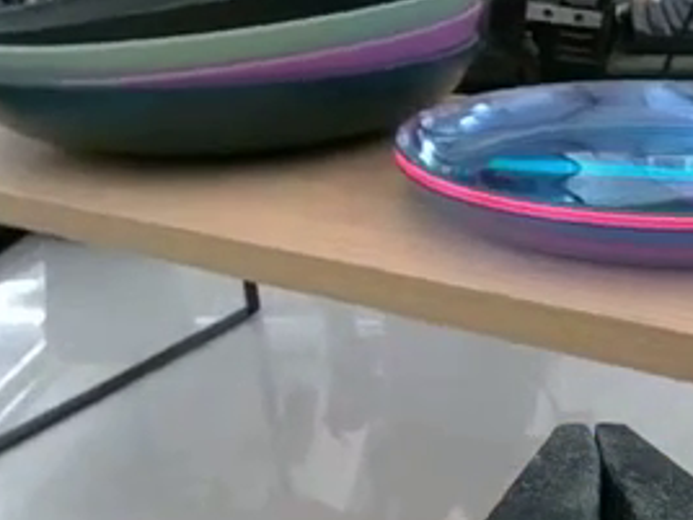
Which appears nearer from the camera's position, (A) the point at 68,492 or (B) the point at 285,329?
(A) the point at 68,492

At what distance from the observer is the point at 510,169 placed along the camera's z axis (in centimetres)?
26.0

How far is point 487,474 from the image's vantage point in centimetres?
36.6

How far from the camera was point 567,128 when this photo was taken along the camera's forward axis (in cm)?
29.2

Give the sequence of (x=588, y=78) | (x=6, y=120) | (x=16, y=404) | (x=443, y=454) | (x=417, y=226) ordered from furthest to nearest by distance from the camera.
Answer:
(x=588, y=78)
(x=16, y=404)
(x=443, y=454)
(x=6, y=120)
(x=417, y=226)

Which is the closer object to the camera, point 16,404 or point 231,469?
point 231,469

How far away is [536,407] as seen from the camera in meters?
0.412

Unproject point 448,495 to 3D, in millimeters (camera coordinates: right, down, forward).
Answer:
(44, 102, 357)

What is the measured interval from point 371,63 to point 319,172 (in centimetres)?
4.0

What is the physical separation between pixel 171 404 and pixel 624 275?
319mm

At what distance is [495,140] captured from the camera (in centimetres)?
27.8

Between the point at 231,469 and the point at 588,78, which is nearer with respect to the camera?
the point at 231,469

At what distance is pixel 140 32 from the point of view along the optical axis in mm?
274

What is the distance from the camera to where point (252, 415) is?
1.445 feet

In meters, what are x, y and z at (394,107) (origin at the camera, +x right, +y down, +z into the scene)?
(0.018, -0.054, 0.305)

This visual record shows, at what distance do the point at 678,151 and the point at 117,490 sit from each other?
0.284 metres

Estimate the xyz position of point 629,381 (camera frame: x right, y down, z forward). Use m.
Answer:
(0.149, 0.064, 0.423)

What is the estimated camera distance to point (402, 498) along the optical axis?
36.2 centimetres

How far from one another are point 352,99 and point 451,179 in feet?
0.296

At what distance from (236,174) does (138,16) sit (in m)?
0.055

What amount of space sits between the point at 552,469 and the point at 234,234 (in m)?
0.165

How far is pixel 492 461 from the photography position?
376mm

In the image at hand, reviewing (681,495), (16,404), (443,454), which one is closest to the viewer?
(681,495)
